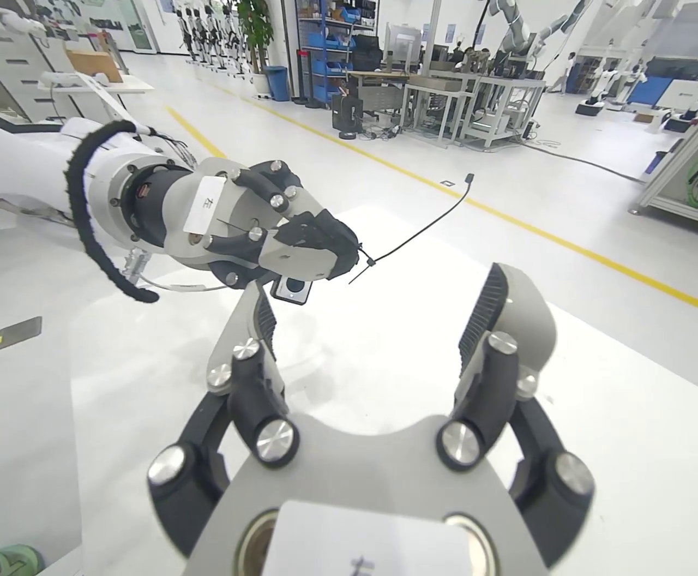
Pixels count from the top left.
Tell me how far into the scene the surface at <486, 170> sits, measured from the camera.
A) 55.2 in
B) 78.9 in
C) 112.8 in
C
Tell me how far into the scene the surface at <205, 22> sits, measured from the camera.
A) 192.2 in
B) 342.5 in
A
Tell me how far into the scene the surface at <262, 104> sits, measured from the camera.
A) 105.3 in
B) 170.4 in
B
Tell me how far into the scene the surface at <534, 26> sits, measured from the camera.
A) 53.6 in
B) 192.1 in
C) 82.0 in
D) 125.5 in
D
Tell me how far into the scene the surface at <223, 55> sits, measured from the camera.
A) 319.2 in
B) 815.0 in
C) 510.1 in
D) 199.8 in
D
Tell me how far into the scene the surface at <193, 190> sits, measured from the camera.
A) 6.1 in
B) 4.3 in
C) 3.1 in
A
